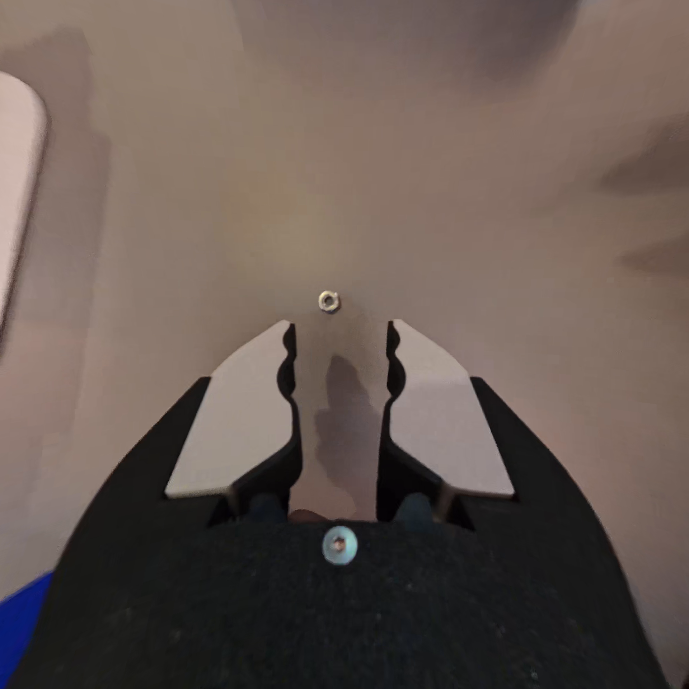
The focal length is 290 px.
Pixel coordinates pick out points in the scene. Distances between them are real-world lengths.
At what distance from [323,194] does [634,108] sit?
0.668 feet

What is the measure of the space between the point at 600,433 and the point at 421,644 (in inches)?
8.79

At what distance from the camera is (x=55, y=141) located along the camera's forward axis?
8.26 inches

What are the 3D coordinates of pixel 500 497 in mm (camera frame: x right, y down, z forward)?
(32, 32, 60)

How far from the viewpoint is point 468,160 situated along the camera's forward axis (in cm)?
19.1

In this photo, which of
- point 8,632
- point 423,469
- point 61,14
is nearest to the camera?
point 423,469

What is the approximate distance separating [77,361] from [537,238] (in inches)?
13.35

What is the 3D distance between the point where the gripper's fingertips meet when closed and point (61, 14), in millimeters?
304

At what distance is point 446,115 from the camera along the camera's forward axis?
0.190 meters

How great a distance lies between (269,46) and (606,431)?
0.344 metres

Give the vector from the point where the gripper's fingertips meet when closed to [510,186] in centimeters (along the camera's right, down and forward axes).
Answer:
(11.0, -9.5, 4.7)

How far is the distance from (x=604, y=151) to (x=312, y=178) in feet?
0.621

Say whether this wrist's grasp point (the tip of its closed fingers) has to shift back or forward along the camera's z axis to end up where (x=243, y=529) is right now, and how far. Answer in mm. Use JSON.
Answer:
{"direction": "back", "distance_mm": 92}

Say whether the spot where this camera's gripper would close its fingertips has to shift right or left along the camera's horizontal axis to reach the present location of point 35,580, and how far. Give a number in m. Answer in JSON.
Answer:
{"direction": "left", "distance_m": 0.225}

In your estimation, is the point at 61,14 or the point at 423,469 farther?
the point at 61,14

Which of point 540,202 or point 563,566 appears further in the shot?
point 540,202

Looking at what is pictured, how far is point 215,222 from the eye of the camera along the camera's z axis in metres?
0.205

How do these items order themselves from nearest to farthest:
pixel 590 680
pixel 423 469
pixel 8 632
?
pixel 590 680
pixel 423 469
pixel 8 632

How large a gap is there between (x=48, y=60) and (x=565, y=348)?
413mm

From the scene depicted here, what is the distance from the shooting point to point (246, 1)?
0.194 m

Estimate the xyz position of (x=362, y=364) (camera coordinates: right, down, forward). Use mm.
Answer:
(12, 14, 203)

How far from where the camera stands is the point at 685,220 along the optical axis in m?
0.184

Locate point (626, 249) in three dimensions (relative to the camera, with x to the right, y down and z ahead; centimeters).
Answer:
(18.2, -6.1, 18.7)

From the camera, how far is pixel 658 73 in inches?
7.09

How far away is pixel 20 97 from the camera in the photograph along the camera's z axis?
20.6cm

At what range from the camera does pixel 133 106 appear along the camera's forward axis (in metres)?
0.204

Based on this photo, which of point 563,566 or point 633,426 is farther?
point 633,426
